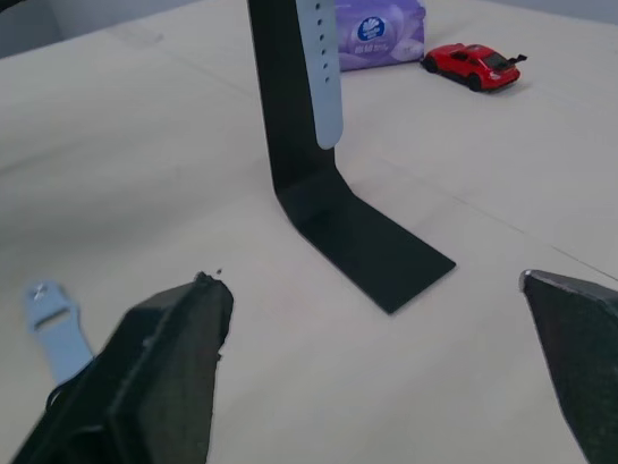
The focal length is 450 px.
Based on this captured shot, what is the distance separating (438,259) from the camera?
0.26 m

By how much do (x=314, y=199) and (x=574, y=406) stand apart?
0.775 ft

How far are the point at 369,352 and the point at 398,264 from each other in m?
0.06

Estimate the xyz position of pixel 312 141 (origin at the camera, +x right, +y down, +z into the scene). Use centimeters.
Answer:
(0.2, -5.7, 28.3)

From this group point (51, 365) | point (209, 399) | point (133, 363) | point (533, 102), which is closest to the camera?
point (133, 363)

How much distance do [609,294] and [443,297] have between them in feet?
0.57

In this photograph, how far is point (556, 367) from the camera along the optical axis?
8.5 centimetres

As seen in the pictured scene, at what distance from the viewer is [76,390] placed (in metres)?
0.06

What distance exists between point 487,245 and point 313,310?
0.12 m

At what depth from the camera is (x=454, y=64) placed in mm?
431

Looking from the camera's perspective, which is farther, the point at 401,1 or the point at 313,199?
the point at 401,1

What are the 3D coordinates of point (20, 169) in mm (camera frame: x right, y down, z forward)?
(-240, -52, 377)

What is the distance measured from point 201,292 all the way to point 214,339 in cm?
1.2

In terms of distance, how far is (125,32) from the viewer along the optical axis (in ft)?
2.07

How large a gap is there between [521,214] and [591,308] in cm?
23.5

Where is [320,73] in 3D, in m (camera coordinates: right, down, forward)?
(0.006, -0.088, 0.248)

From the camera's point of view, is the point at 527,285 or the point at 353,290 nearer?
the point at 527,285

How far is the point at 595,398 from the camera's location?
7.2cm

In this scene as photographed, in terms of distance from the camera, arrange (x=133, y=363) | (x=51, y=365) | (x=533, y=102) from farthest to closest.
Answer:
(x=533, y=102), (x=51, y=365), (x=133, y=363)

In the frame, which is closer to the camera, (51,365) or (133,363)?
(133,363)

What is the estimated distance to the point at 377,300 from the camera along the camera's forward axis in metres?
0.25

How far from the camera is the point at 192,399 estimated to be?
74 mm

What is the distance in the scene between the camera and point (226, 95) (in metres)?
0.45
